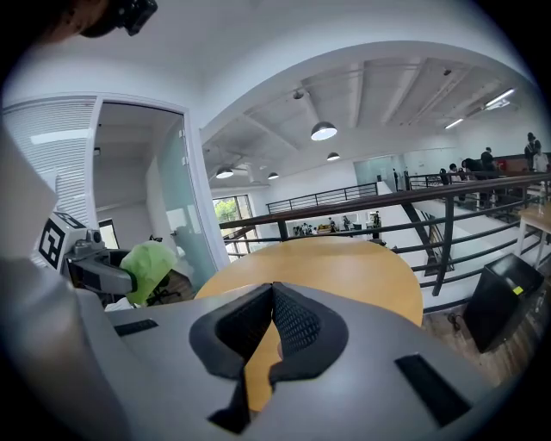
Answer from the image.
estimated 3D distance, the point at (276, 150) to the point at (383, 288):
20.9 ft
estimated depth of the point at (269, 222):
4.0 ft
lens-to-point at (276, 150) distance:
18.7 ft
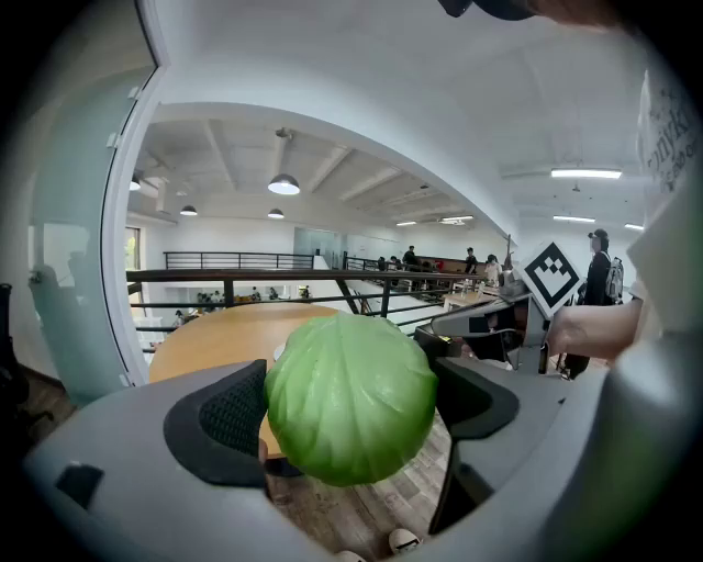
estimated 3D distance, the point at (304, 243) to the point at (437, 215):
19.3 ft
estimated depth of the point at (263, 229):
20.3 ft
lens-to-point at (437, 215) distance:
20.4 ft
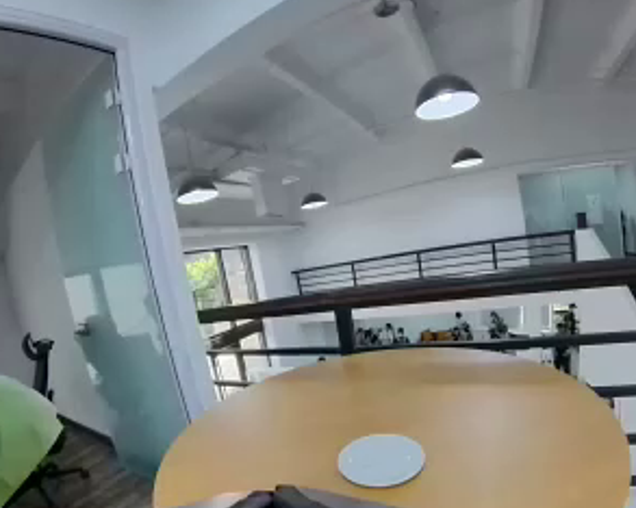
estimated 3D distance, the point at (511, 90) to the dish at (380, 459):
23.4 ft
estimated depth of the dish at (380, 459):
1.7 ft
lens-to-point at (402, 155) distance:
22.6 ft
